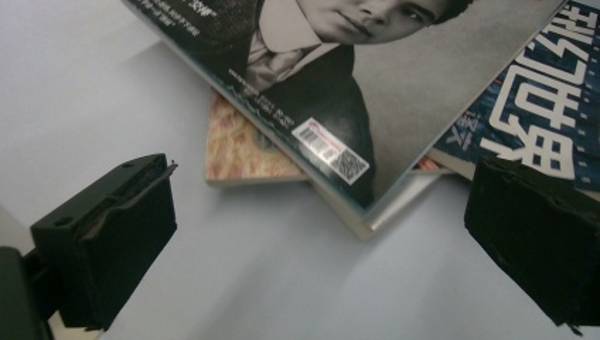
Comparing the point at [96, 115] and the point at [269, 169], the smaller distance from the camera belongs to the point at [269, 169].
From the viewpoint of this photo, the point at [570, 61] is 0.19 m away.
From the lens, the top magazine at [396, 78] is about 0.17 m away.
